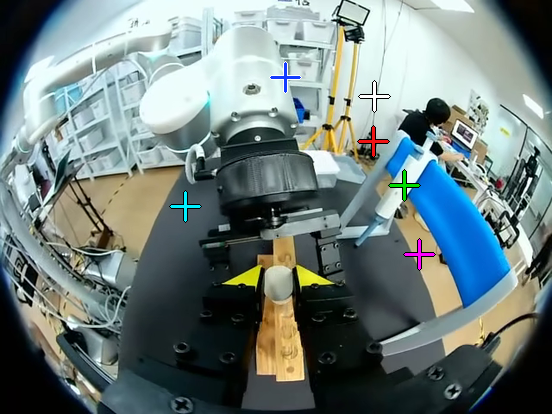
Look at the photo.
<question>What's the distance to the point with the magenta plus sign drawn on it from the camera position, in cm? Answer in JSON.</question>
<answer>{"result_cm": 119.1}</answer>
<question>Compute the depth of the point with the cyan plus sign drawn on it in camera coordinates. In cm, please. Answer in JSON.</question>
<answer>{"result_cm": 47.9}</answer>
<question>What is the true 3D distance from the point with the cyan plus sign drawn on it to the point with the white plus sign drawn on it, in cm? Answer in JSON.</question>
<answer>{"result_cm": 255.1}</answer>
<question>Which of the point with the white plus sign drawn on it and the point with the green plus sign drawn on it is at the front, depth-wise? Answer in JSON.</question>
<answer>{"result": "point with the green plus sign drawn on it"}</answer>
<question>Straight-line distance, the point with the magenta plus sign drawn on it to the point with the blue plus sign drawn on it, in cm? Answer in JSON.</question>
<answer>{"result_cm": 169.7}</answer>
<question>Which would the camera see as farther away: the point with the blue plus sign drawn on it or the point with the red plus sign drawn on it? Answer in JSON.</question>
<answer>{"result": "point with the red plus sign drawn on it"}</answer>
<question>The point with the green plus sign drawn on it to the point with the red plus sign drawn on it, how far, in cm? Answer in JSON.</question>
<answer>{"result_cm": 262.2}</answer>
